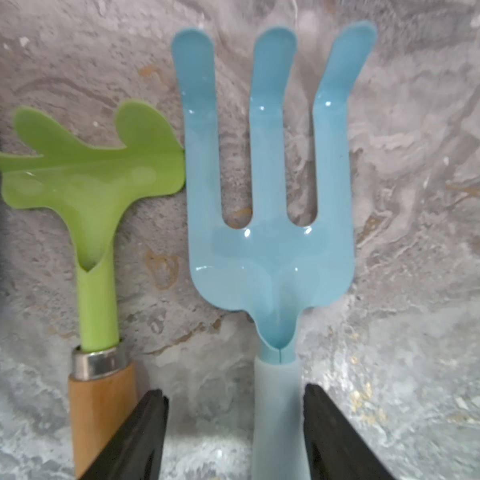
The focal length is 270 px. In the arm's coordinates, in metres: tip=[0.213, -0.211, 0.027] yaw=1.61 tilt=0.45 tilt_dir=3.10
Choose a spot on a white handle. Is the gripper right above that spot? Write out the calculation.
White handle: pixel (279, 457)
Where the gripper would land: (232, 374)
Offset right in the image: about 0.016 m
Offset up in the image: about -0.021 m
Image right, in the arm's axes = (cos(yaw), sin(yaw)) = (cos(1.61), sin(1.61)) = (-0.039, 0.999)
Image up, in the arm's axes = (-sin(yaw), cos(yaw)) = (-0.999, -0.039)
Move = offset right * image right + offset up * image up = 0.016 * (-0.039, 0.999) + (-0.021) * (-0.999, -0.039) = (0.020, 0.017) m
Target = tip + move = (0.213, -0.211) + (0.020, 0.017) = (0.233, -0.194) m
Distance to move = sqrt(0.020^2 + 0.017^2) = 0.026 m
Lined up (within 0.02 m)? 0.026 >= 0.02, so no
